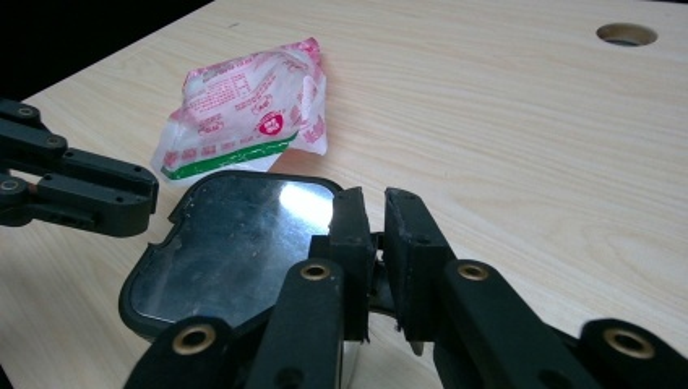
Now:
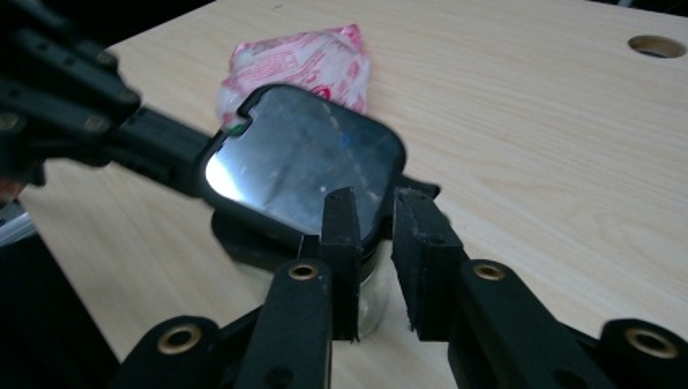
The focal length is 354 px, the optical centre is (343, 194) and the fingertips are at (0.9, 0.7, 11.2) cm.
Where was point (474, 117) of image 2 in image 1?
[443, 128]
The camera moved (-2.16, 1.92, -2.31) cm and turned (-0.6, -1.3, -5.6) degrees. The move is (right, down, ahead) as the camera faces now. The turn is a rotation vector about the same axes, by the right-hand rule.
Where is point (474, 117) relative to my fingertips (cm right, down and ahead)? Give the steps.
Match in image 1: (443, 128)
Lens distortion: small
Corrected for the turn = (443, 128) rotated by (0.6, 1.3, 5.6) degrees = (458, 134)
Shift in y = 134 - 117 = 17 px
Pixels from centre = 134 - 194 = -60 px
Depth = (focal length × move down - pixels from centre × move ahead) / shift = (354 × 1.92 - (-60) × (-2.31)) / 17 = (679.68 - 138.6) / 17 = 541.08 / 17 = 31.8 cm
Right of the camera = (x - centre x) × depth / focal length = (474 - 343) × 31.8 / 354 = 11.8 cm
Down from the camera = (y - centre y) × depth / focal length = (117 - 194) × 31.8 / 354 = -6.9 cm
Offset = (right, down, depth) - fingertips = (11.8, -6.9, 31.8) - (0.9, 0.7, 11.2) = (10.9, -7.6, 20.6) cm
Between the fingers? no
